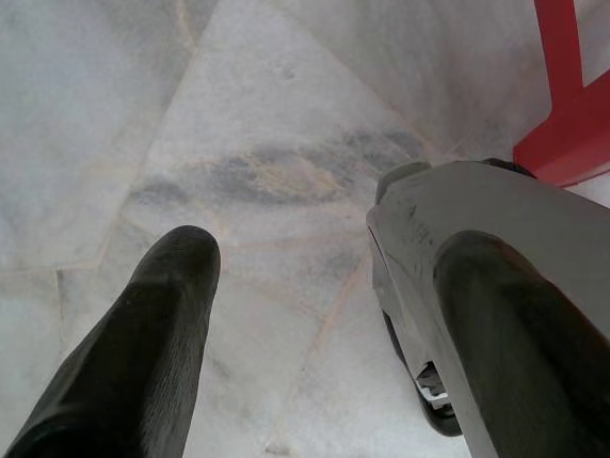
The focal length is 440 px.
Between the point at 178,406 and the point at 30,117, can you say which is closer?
the point at 178,406

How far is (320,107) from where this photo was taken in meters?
0.537

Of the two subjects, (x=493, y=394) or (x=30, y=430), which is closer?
(x=30, y=430)

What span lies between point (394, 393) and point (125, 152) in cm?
46.4

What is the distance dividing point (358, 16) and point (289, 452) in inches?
21.71

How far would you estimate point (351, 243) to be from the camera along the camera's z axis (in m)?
0.534

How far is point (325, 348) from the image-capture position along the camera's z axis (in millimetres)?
542

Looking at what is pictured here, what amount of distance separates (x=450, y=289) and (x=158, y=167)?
53.4cm

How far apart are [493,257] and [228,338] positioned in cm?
51.2

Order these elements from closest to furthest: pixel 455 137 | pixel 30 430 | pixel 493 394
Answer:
pixel 30 430
pixel 493 394
pixel 455 137

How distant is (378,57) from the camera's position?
527mm

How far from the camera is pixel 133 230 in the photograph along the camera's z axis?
577 millimetres

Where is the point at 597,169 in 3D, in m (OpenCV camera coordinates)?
(0.292, -0.059, 0.434)

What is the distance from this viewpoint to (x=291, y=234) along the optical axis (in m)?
0.545

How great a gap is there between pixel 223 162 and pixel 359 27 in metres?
0.235

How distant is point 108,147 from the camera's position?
0.579m

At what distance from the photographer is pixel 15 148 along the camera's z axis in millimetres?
601

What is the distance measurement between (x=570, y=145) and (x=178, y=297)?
44.1cm

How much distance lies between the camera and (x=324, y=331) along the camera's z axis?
541 mm

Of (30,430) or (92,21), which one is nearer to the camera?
(30,430)

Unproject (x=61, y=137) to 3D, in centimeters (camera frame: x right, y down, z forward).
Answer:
(-33.3, -12.5, 59.0)

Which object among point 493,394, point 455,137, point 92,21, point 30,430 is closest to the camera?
point 30,430

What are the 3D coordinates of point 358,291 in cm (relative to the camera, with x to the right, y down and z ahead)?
(6.6, 7.7, 53.3)
